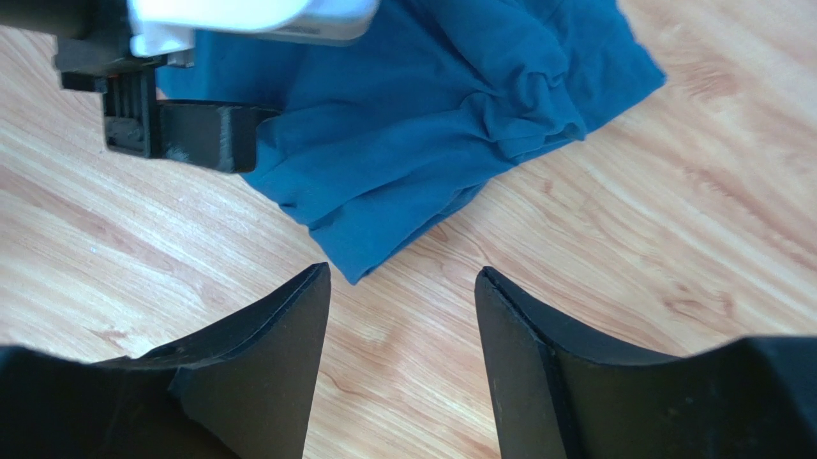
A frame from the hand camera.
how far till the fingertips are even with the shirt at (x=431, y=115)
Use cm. about 11.9 centimeters
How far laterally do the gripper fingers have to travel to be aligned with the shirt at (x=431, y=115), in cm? right 1.7 centimeters
